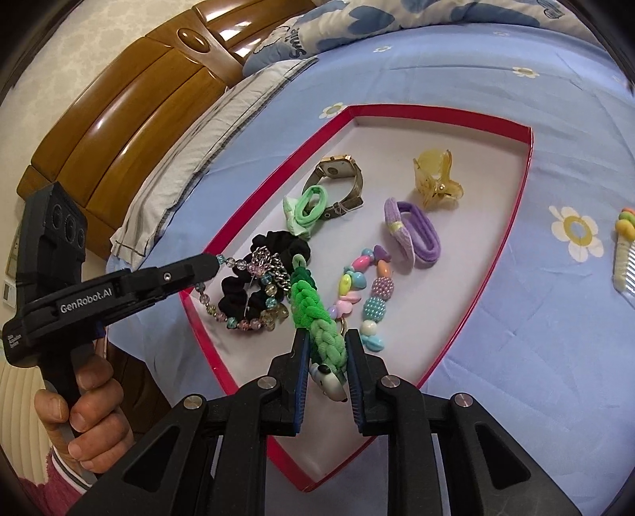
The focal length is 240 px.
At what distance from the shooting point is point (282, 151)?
12.22 inches

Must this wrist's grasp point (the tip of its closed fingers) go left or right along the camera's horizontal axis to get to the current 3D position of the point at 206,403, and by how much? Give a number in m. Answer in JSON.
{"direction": "left", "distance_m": 0.039}

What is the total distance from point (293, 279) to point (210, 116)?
0.65m

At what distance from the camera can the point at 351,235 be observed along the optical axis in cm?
18.1

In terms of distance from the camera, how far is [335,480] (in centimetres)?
10.0

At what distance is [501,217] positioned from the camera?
12.9 centimetres

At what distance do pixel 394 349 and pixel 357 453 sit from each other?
0.06 meters

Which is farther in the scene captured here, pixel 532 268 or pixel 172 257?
pixel 172 257

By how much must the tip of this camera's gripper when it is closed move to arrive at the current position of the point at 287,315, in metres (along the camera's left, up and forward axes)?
(0.026, 0.006, 0.041)

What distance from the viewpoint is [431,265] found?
0.14 meters

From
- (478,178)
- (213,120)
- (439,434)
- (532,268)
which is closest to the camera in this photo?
(439,434)

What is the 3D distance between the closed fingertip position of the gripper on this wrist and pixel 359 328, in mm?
25

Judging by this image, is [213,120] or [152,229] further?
[213,120]

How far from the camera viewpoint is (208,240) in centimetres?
28.7

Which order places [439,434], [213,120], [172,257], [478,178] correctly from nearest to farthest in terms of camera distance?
[439,434], [478,178], [172,257], [213,120]

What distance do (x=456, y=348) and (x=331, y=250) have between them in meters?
0.11

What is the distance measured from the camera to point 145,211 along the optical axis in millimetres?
405

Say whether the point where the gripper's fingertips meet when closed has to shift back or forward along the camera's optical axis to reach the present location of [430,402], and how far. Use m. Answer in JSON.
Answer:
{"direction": "back", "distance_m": 0.060}

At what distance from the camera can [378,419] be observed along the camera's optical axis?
0.07 m

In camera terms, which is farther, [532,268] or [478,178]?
[478,178]

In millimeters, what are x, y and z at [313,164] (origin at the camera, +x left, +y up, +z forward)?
(11, 120, 254)

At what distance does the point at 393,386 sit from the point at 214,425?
6.1cm

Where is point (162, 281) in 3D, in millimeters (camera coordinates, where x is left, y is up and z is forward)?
(101, -5, 130)

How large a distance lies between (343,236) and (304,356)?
0.11 m

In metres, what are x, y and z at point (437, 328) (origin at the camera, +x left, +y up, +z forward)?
(-0.063, -0.030, 0.121)

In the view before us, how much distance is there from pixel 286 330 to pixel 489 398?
0.14 m

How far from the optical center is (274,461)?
9.3 centimetres
